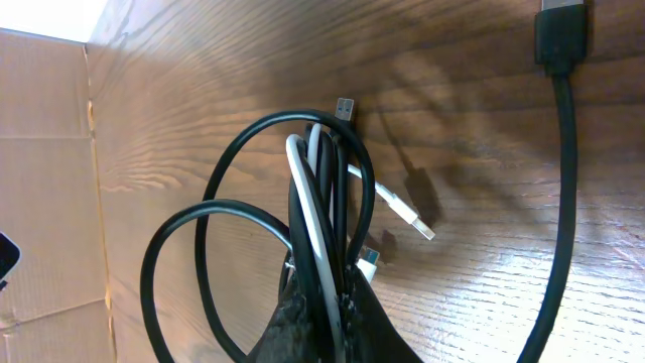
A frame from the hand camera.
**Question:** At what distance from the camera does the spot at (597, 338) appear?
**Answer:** about 116 millimetres

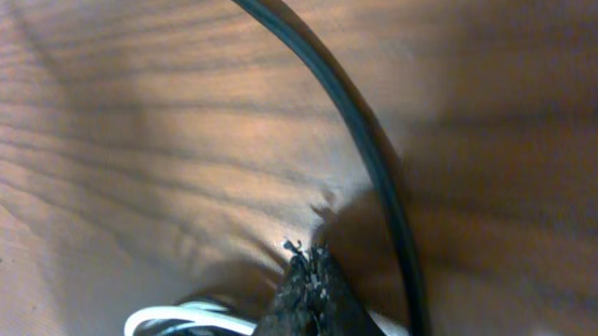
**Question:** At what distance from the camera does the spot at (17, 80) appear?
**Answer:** about 174 millimetres

